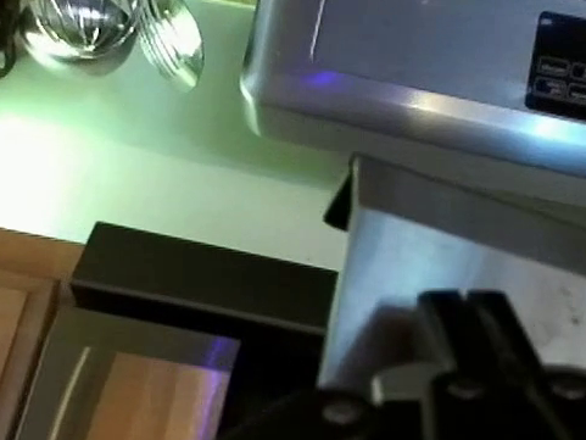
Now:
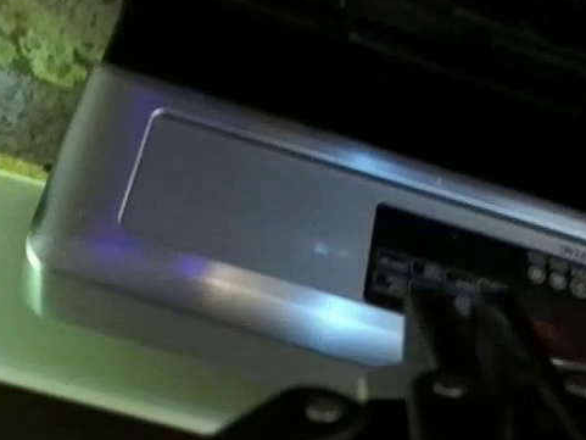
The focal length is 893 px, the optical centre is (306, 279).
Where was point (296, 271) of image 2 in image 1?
[463, 86]
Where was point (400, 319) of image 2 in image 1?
[558, 125]
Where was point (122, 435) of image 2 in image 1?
[289, 277]
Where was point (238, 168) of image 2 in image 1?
out of view
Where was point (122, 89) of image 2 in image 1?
out of view
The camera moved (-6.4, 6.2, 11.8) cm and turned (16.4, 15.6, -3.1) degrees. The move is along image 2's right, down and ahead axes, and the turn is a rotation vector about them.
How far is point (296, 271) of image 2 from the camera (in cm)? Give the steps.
Same point in image 1: (463, 86)
Lens distortion: small
Corrected for the turn = (463, 86) rotated by (-16.4, -15.6, 3.1) degrees = (219, 349)
Disparity in y = 349 - 271 = 78 px
Pixels from centre = 349 - 279 = 70 px
Depth = (focal length × move down - pixels from centre × move ahead) / disparity = (893 × 6.2 - 70 × 11.8) / 78 = (5536.6 - 826) / 78 = 4710.6 / 78 = 60.4 cm
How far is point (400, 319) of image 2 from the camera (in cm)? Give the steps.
Same point in image 1: (558, 125)
Lens distortion: small
Corrected for the turn = (558, 125) rotated by (-16.4, -15.6, 3.1) degrees = (307, 392)
Disparity in x = 307 - 400 = -93 px
Pixels from centre = 307 - 306 = 1 px
Depth = (focal length × move right - pixels from centre × move ahead) / disparity = (893 × (-6.4) - 1 × 11.8) / (-93) = (-5715.2 - 11.8) / (-93) = -5727 / (-93) = 61.6 cm
